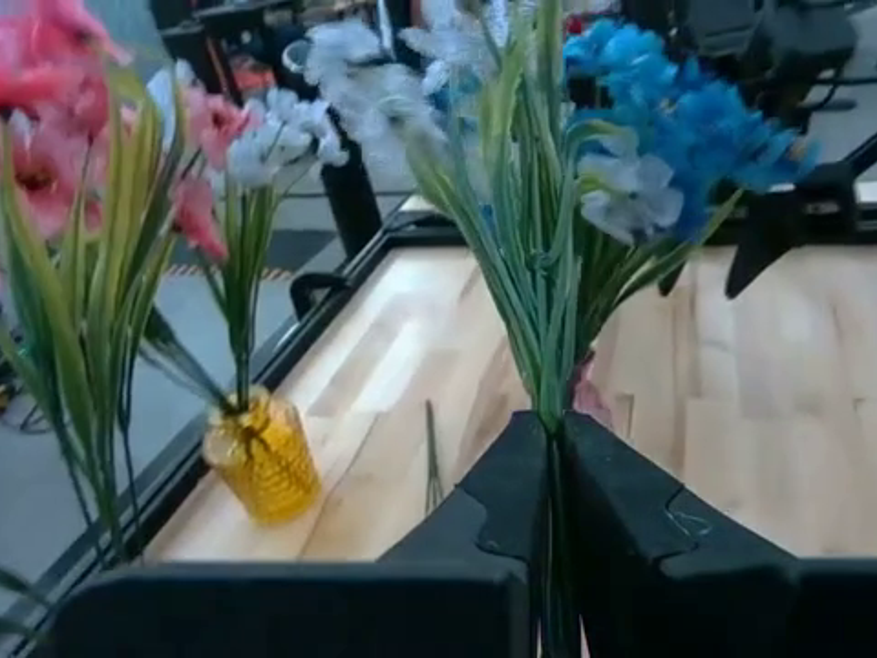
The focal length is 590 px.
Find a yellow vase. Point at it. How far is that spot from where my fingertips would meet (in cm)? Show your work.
Where the fingertips would meet: at (553, 438), depth ≈ 11.0 cm
Yellow vase: at (256, 448), depth ≈ 43.6 cm
Forward = object depth - fingertip depth = 43.6 - 11.0 = 32.6 cm
Right of the fingertips ≈ -18.9 cm
Down from the fingertips ≈ 6.5 cm
Total distance = √(forward² + right² + down²) = √(32.6² + (-18.9)² + 6.5²) = 38.2 cm
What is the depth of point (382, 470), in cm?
49.6
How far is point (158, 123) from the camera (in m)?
0.199
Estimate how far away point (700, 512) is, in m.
0.068
